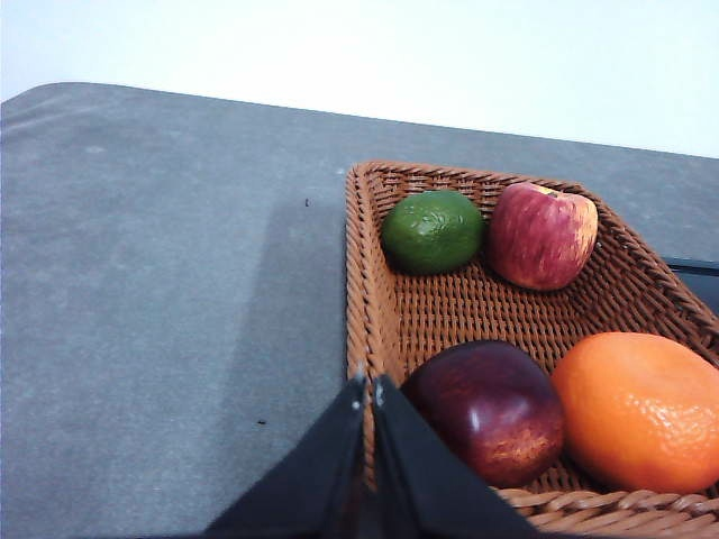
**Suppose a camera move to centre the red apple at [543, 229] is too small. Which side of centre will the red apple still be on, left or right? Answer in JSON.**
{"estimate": "right"}

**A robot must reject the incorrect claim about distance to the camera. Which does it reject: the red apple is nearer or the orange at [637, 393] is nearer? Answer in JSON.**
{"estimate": "the red apple is nearer"}

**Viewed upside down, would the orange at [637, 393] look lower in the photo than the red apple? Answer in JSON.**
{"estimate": "no"}

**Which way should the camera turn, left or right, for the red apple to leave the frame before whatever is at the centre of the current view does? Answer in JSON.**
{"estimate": "left"}

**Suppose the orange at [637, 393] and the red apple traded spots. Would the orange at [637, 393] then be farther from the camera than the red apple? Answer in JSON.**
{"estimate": "yes"}

